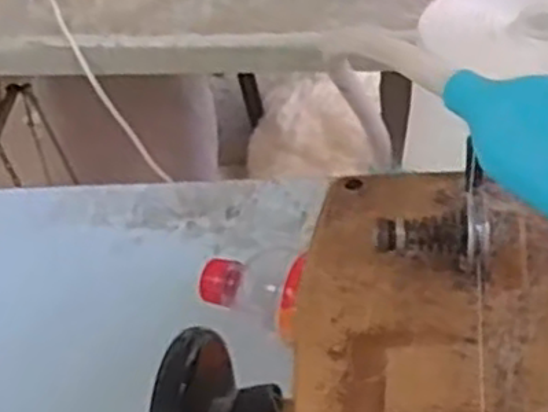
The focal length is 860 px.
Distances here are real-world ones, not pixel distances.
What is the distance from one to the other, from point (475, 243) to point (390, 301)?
1.43 inches

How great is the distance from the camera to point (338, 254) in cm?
30.5

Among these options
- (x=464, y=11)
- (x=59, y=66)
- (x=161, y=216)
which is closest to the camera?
(x=464, y=11)

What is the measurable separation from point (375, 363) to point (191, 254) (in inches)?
16.45

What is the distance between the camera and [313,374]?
10.94 inches

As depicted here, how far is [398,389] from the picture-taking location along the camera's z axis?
0.27 metres

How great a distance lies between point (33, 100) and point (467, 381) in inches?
40.09

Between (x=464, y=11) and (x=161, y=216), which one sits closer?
(x=464, y=11)

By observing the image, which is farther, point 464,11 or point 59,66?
point 59,66

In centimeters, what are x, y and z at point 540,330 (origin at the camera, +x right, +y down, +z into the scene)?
(8.5, 4.0, 26.9)

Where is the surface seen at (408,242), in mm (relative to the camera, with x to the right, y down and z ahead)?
(43, 12, 276)

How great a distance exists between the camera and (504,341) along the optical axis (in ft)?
0.88

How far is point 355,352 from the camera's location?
10.94 inches

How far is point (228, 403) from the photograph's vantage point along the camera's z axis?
13.66 inches

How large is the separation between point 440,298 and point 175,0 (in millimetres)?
746

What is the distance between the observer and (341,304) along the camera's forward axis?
0.944 ft

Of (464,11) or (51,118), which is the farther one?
(51,118)

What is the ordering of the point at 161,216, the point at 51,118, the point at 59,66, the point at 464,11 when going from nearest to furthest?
the point at 464,11 < the point at 161,216 < the point at 59,66 < the point at 51,118

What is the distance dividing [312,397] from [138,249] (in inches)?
17.17

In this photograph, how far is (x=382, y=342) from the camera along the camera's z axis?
0.911ft

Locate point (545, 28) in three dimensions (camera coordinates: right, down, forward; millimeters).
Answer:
(174, -114, 525)

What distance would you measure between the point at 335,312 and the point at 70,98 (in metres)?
1.01

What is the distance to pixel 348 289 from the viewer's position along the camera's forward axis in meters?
0.29
